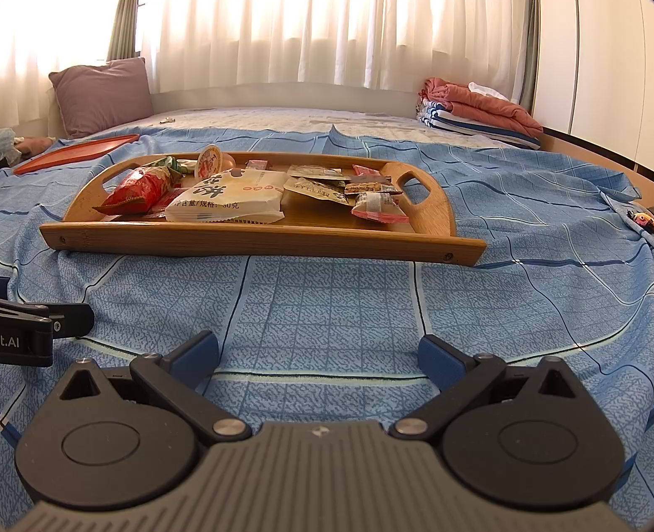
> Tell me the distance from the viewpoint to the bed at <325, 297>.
The bed at <325, 297> sits about 7 inches away.
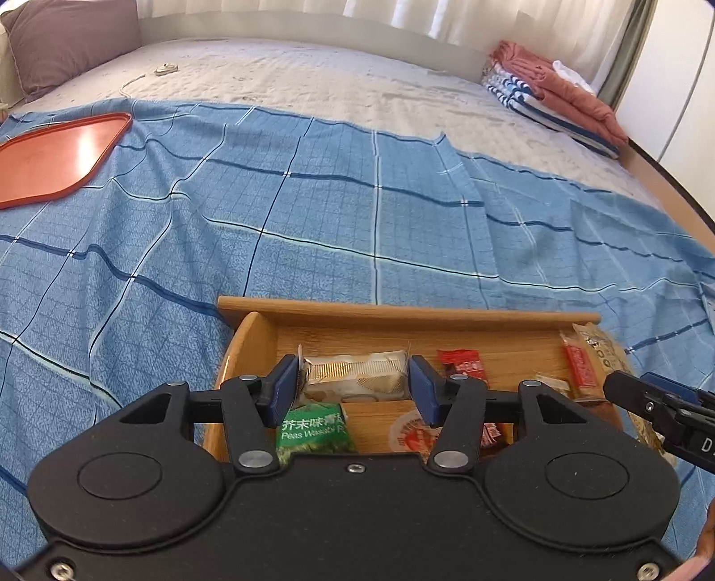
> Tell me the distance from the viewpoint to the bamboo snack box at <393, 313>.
The bamboo snack box at <393, 313> sits about 10 inches away.
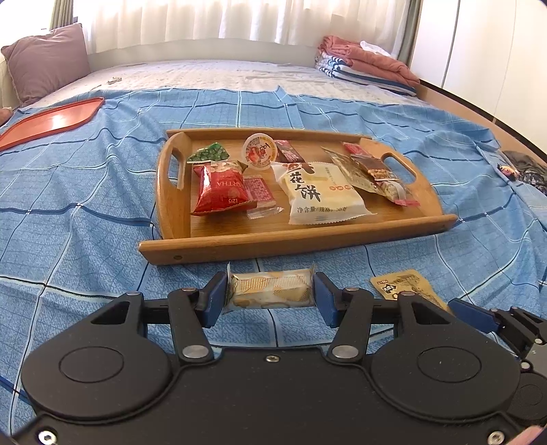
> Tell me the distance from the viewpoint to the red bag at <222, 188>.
The red bag at <222, 188> sits about 9 inches away.
